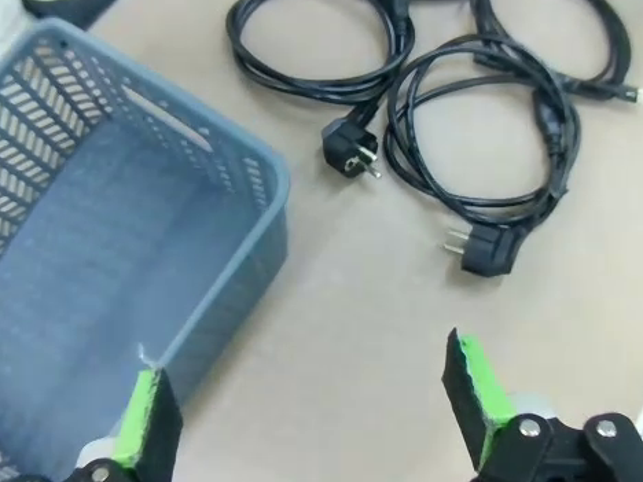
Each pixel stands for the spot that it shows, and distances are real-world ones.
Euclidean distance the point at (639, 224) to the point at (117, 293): 17 in
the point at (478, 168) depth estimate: 15 in
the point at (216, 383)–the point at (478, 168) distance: 10 in
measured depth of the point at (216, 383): 13 in
